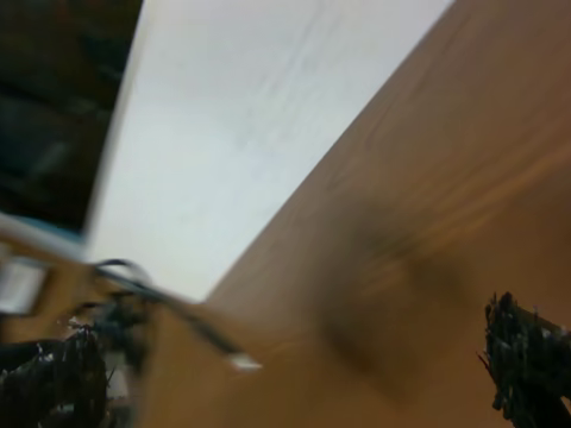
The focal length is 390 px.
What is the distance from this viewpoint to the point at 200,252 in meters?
0.980

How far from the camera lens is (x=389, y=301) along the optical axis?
361 millimetres

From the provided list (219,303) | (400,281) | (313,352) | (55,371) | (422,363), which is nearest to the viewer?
(55,371)

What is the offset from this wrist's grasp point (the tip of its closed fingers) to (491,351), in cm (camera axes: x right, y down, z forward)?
(4.7, -0.4, -1.0)

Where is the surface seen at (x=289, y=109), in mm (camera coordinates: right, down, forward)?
(7, -176, 653)

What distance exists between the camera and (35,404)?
0.073m

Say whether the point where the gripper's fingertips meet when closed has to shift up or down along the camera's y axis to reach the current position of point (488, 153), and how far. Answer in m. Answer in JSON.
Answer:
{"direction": "up", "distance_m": 0.085}

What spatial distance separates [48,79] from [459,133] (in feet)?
4.547

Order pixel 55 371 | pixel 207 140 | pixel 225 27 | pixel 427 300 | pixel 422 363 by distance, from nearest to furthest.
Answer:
pixel 55 371
pixel 422 363
pixel 427 300
pixel 225 27
pixel 207 140

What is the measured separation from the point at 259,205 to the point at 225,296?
0.804 feet

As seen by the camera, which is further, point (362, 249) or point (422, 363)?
point (362, 249)

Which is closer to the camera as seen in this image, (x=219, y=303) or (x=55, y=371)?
(x=55, y=371)

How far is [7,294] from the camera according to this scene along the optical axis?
0.280m

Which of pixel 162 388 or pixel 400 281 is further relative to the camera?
pixel 162 388

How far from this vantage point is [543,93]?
299 mm

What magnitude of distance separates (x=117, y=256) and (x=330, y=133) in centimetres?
69.4

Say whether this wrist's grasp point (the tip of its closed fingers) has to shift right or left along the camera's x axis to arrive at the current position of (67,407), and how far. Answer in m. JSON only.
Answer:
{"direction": "left", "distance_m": 0.047}

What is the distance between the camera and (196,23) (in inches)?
22.38

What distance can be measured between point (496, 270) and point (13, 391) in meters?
0.281

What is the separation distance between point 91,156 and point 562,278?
1.292m

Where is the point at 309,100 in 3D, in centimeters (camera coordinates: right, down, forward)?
(4.0, -18.7, 63.5)

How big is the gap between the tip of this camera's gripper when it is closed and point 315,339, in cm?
37.6

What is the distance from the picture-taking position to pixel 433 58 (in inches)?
19.04

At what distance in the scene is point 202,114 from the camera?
0.683 metres

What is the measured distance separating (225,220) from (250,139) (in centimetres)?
24.1

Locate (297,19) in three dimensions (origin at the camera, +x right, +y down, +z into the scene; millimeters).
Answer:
(18, -276, 545)

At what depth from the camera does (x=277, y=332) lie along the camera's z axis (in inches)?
21.98
